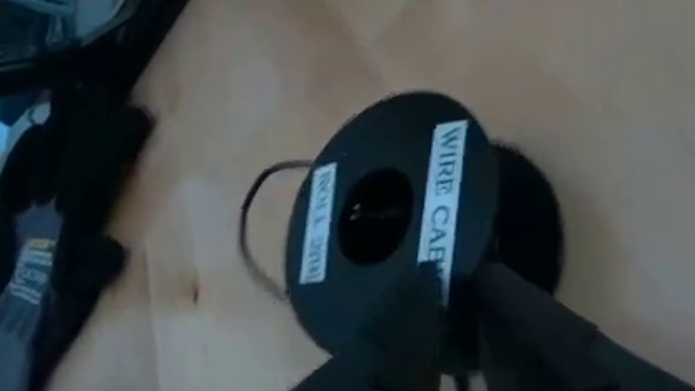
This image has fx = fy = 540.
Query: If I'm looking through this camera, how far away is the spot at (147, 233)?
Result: Around 0.326 m.
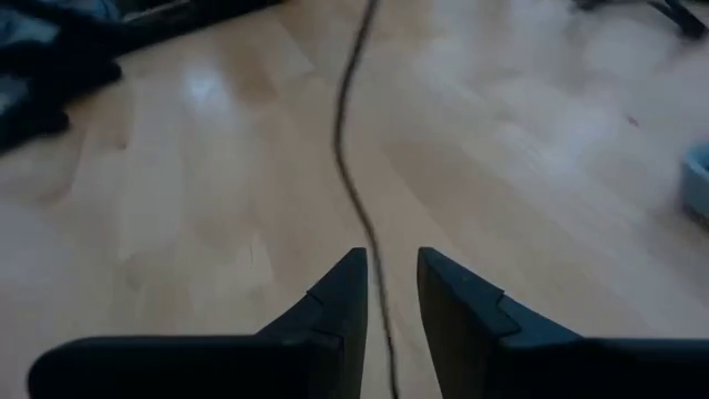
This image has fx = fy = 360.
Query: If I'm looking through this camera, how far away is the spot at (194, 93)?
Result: Around 0.342 m.
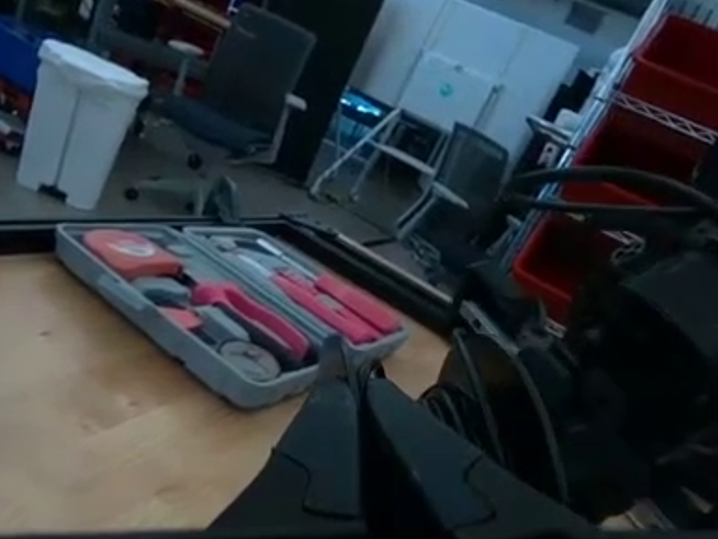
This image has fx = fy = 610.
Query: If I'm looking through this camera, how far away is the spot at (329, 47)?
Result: Around 3.760 m.
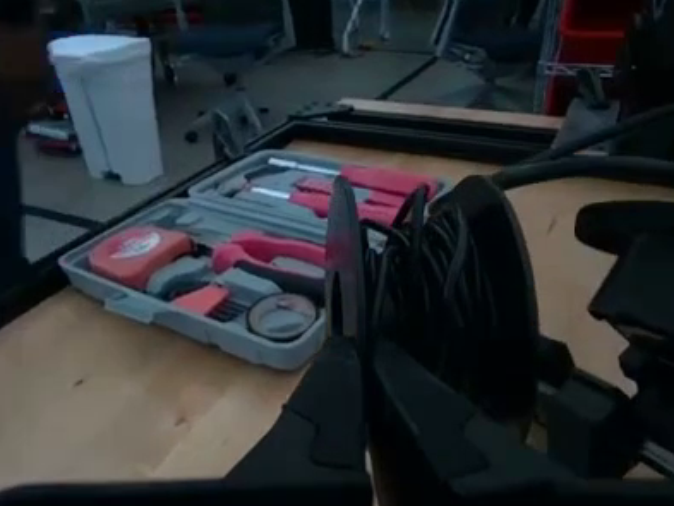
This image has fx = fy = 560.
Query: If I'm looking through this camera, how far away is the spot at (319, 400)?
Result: Around 0.077 m.
